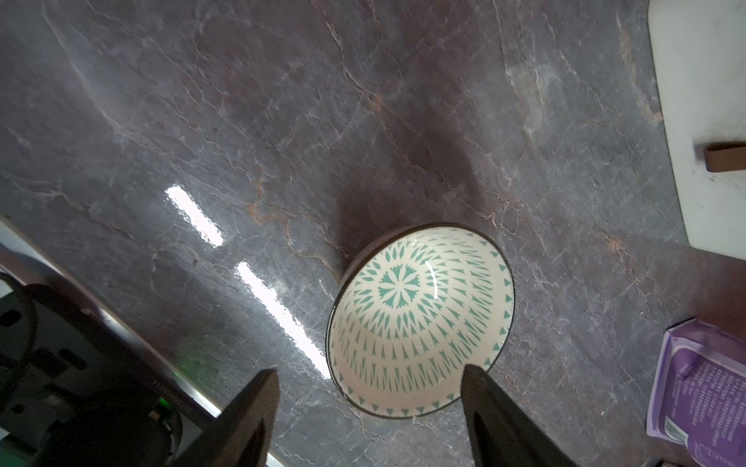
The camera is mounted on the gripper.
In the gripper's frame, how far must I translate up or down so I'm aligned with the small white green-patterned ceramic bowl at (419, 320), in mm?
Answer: down: 62
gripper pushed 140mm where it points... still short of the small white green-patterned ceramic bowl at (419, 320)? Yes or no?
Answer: No
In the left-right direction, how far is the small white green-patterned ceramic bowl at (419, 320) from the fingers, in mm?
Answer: right: 39
